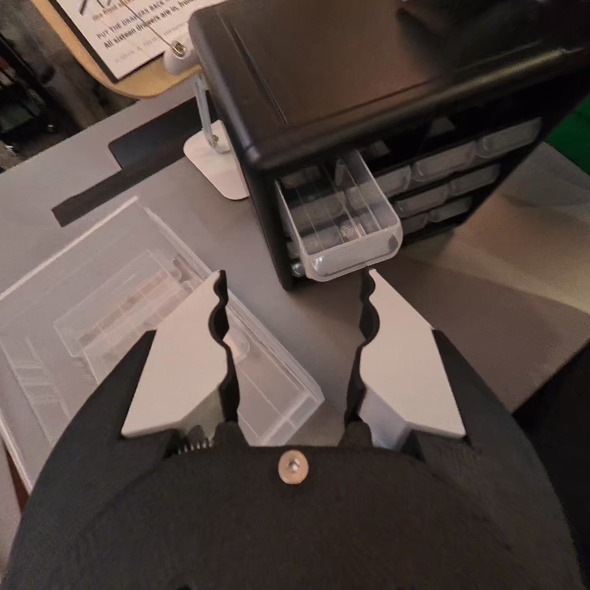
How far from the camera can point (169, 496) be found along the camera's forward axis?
0.045 metres

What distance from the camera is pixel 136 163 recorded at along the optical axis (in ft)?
1.404

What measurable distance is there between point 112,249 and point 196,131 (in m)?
0.286

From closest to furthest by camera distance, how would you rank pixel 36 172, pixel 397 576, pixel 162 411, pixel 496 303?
pixel 397 576 < pixel 162 411 < pixel 496 303 < pixel 36 172

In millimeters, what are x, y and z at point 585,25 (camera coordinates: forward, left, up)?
(148, -174, 161)

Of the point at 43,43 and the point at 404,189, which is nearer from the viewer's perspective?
the point at 404,189

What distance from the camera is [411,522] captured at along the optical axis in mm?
42

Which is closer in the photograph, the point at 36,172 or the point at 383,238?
the point at 383,238

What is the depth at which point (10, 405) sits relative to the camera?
22.2 centimetres

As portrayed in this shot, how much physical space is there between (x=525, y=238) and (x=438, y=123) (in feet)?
0.832

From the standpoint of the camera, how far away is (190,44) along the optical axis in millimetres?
231

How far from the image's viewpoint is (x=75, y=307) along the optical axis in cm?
30.3

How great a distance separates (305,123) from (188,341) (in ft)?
0.428

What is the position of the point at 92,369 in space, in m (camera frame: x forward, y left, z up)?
(0.277, 0.227, -0.083)

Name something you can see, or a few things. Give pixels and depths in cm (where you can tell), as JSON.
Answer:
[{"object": "clear bin", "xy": [96, 249]}, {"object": "clear drawer", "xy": [343, 230]}, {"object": "grey worktop", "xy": [242, 242], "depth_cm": 36.5}, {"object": "black cabinet", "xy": [335, 80], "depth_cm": 14.7}]

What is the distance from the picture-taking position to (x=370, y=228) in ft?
0.558

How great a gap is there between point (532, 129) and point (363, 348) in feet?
0.885

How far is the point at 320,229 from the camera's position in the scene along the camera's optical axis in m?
0.186
